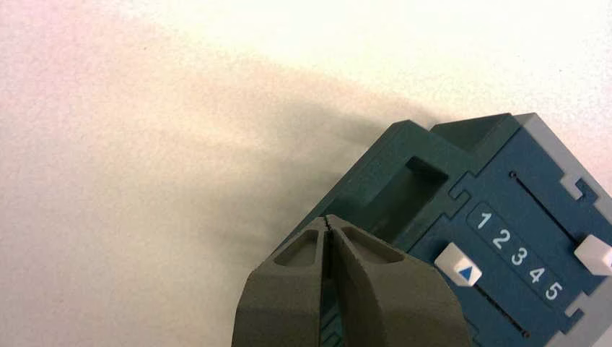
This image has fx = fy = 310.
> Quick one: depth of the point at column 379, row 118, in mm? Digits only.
245
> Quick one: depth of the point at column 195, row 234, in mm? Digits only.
235
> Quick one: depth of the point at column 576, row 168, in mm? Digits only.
169
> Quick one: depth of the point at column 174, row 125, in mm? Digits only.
229
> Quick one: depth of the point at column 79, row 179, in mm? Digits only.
224
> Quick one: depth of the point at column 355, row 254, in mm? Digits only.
95
